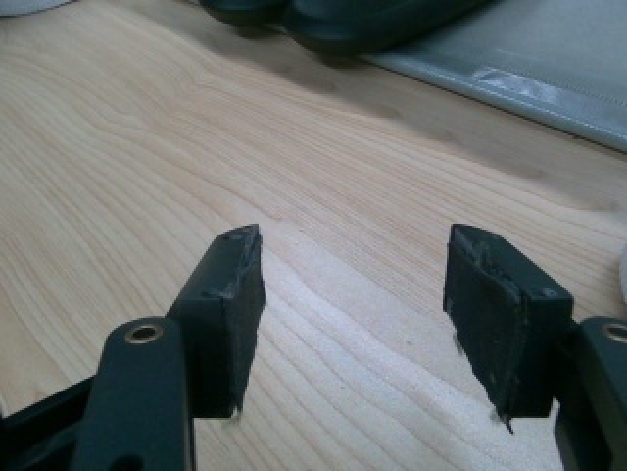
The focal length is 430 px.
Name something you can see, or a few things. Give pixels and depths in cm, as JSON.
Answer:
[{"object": "wooden table", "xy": [81, 165], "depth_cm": 27.1}]

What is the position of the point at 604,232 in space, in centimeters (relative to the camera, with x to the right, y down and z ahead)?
(12.3, -0.1, 17.7)

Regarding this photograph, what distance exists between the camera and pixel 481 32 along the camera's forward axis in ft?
0.883

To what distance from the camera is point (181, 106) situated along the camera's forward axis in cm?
28.8

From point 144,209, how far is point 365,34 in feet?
0.529

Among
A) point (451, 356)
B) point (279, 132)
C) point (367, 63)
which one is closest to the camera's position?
point (451, 356)

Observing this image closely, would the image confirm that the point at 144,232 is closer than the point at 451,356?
No

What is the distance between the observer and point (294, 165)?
0.235 metres

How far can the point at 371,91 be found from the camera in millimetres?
262

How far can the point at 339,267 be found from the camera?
191mm

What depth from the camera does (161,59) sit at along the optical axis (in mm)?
331

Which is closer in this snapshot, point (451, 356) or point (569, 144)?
point (451, 356)

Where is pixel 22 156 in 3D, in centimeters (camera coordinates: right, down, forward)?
(-19.7, -5.4, 28.9)

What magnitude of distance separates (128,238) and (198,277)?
166mm

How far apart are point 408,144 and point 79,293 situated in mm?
184

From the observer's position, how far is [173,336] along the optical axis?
0.223 ft

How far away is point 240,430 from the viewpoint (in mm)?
157

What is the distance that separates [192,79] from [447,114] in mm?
182
